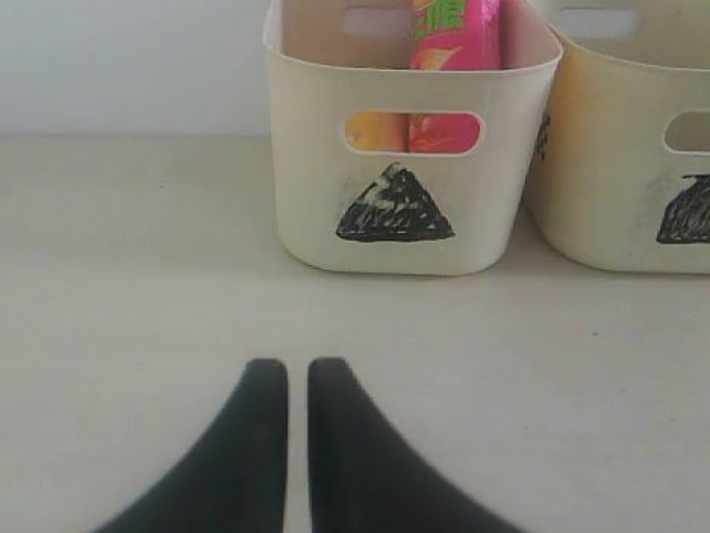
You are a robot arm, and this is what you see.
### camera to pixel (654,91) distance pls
0.436 m.

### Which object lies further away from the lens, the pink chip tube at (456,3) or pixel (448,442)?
The pink chip tube at (456,3).

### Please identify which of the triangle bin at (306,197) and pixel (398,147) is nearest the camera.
The triangle bin at (306,197).

